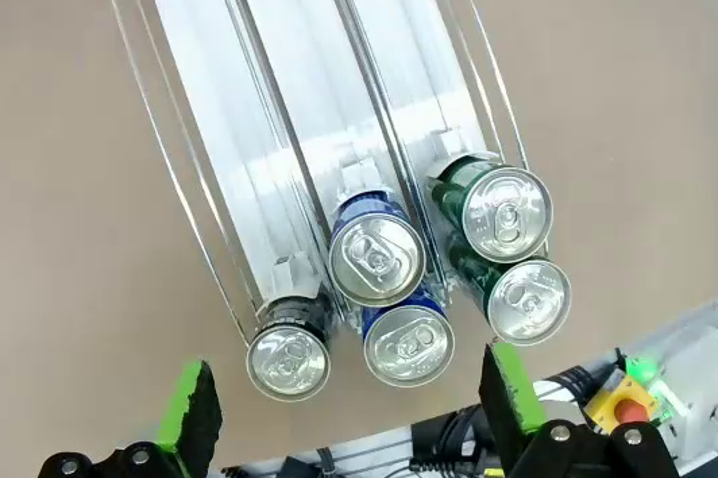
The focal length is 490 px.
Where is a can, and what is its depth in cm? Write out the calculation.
Position in the image: (375, 250)
Edges: (331, 249), (423, 249)
Span in the image = 423 - 331 = 92 px
True span ≈ 4.9 cm
Distance = focal length * true span / span in the image = 490 * 4.9 / 92 = 26.1 cm
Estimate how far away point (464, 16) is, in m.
0.355
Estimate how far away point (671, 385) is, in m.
0.509
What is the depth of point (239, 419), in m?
0.446
